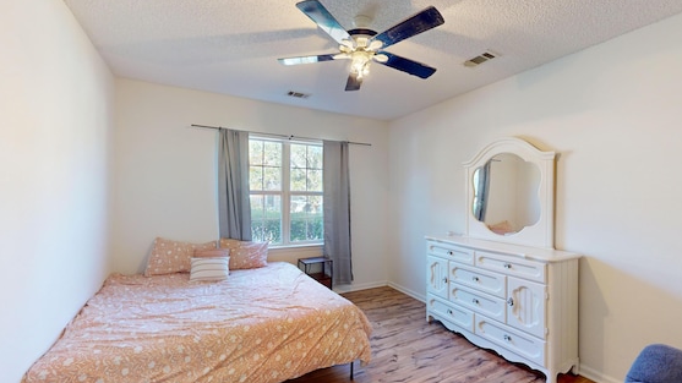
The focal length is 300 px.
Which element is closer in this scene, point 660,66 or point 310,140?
point 660,66

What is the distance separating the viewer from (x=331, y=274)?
13.2ft

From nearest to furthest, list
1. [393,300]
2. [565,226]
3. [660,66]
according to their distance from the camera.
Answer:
[660,66]
[565,226]
[393,300]

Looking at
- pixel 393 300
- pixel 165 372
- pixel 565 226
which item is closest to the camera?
pixel 165 372

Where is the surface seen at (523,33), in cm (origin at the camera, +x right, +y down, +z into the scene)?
(131, -113, 214)

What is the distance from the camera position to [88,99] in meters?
2.39

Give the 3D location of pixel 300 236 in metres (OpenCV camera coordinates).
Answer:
(-0.55, 0.63, 4.14)

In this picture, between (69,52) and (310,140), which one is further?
(310,140)

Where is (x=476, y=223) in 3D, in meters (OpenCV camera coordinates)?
(1.46, 0.35, 3.19)

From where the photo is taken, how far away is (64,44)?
1.93 m

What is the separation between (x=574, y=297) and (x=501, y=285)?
0.53m

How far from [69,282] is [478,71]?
362 centimetres

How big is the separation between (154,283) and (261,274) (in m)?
0.95

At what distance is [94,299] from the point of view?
2384 millimetres

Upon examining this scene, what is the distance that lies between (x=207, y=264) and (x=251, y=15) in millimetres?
2263

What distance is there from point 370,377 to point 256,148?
2899 millimetres

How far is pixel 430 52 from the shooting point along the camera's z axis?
243 cm

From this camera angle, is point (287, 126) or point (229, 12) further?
point (287, 126)

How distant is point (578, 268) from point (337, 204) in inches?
106

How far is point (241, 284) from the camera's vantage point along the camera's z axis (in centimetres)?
279

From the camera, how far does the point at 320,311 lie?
2.16 meters

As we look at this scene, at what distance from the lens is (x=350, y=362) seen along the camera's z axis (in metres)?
2.23

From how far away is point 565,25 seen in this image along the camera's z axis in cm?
203
